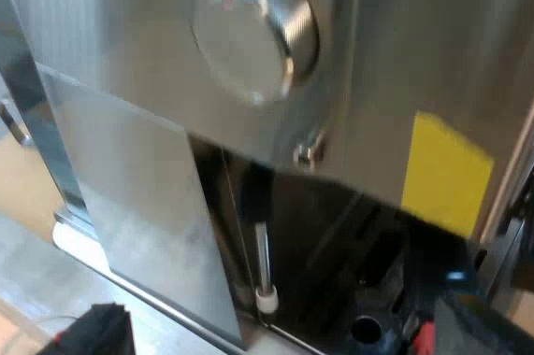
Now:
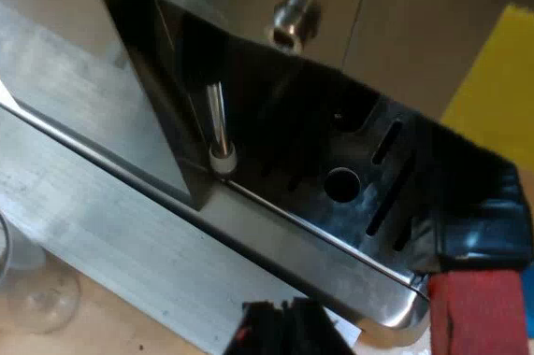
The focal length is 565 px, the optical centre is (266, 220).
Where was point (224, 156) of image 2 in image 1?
[267, 294]
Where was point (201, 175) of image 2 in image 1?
[249, 321]
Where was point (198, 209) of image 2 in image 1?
[246, 350]
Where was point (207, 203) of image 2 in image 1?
[253, 344]
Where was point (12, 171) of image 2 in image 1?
hidden
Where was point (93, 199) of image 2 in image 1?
[161, 342]
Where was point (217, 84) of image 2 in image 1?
[263, 229]
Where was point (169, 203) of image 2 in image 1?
[222, 346]
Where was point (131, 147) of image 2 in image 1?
[196, 292]
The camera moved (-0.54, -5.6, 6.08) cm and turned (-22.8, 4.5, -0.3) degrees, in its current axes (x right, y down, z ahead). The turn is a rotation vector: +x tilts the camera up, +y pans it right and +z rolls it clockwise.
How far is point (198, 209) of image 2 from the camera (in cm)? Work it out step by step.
Same point in image 1: (246, 350)
Lens distortion: small
Corrected for the turn = (246, 350) rotated by (22.8, -4.5, 0.3) degrees = (201, 122)
Shift in y = 122 - 209 = -87 px
Pixels from centre = 122 - 220 = -98 px
Depth = (focal length * move down - pixels from centre * move ahead) / shift = (565 * (-5.6) - (-98) * 6.08) / (-87) = (-3164 - (-595.84)) / (-87) = -2568.16 / (-87) = 29.5 cm
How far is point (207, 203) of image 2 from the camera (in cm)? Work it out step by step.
Same point in image 1: (253, 344)
Lens distortion: small
Corrected for the turn = (253, 344) rotated by (22.8, -4.5, 0.3) degrees = (208, 116)
Shift in y = 116 - 203 = -87 px
Pixels from centre = 116 - 220 = -104 px
Depth = (focal length * move down - pixels from centre * move ahead) / shift = (565 * (-5.6) - (-104) * 6.08) / (-87) = (-3164 - (-632.32)) / (-87) = -2531.68 / (-87) = 29.1 cm
